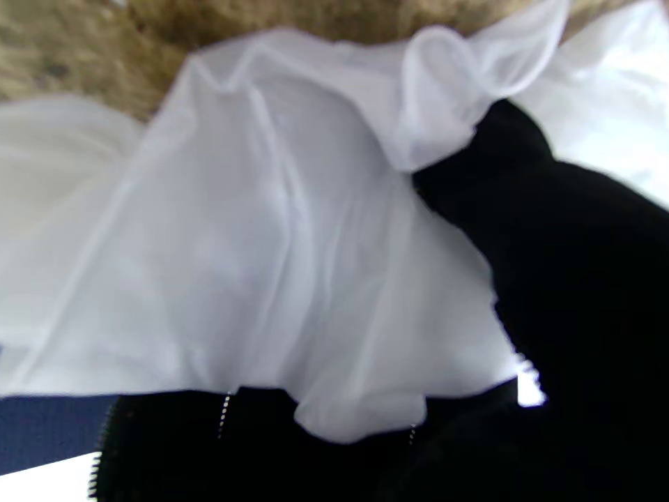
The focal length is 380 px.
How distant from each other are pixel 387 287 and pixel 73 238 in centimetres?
6.4

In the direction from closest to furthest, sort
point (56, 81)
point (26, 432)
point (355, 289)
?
1. point (56, 81)
2. point (355, 289)
3. point (26, 432)

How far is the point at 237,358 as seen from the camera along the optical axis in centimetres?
8.4

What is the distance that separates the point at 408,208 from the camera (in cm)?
8.7

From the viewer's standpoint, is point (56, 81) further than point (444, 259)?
No

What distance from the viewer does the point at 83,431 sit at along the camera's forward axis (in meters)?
0.174

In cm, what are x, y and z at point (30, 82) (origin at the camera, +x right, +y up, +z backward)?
(-5.0, 2.8, -6.5)

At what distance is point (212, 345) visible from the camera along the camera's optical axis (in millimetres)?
83

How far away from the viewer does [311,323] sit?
0.280 feet

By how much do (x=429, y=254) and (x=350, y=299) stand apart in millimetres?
21

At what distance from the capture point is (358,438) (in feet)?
0.258

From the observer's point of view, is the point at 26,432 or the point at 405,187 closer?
the point at 405,187

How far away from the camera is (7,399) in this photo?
0.531 feet

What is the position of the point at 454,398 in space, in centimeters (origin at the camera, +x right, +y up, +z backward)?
(2.6, -3.2, -8.2)

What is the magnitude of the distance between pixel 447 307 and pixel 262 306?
0.041 m

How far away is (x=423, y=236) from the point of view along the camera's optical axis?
8.7cm
